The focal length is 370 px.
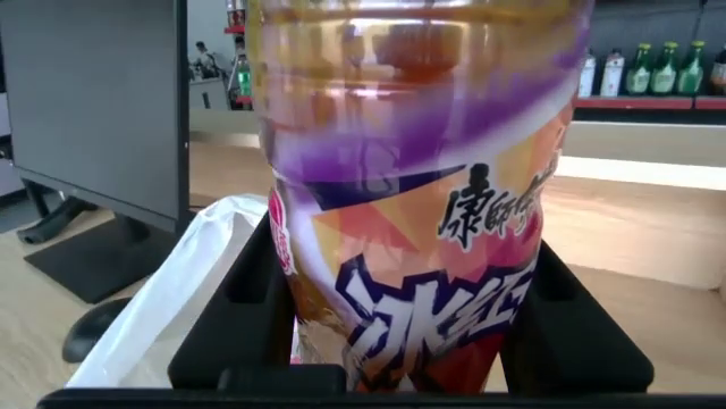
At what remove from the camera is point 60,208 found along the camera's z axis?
627mm

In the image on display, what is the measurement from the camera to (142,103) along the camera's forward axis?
376 millimetres

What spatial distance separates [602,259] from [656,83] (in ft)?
4.494

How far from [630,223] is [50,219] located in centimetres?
81.1

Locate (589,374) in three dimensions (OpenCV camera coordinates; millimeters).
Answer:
(41, 30, 64)

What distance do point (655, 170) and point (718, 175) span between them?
4.0cm

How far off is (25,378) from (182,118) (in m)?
0.274

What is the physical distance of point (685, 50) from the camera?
1.386m

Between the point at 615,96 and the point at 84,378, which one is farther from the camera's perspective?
the point at 615,96

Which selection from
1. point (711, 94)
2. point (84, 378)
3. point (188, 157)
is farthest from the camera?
point (711, 94)

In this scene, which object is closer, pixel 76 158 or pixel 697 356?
pixel 697 356

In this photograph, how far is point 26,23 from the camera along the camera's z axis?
1.530 ft

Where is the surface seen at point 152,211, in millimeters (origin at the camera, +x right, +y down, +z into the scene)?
(-224, 9, 399)

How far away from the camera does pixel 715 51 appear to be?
1329 mm

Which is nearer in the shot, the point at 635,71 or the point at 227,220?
the point at 227,220

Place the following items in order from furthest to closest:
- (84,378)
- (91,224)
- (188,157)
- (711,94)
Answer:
(711,94) → (91,224) → (188,157) → (84,378)

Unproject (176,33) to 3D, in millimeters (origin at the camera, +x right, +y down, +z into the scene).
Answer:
(-168, -156, 337)

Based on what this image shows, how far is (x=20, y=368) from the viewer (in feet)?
1.129

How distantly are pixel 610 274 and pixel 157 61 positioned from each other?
0.506 metres

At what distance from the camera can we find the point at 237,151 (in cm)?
57.5

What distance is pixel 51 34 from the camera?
0.444 m

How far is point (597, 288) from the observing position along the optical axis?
369mm

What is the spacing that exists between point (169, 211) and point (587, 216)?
42.8cm
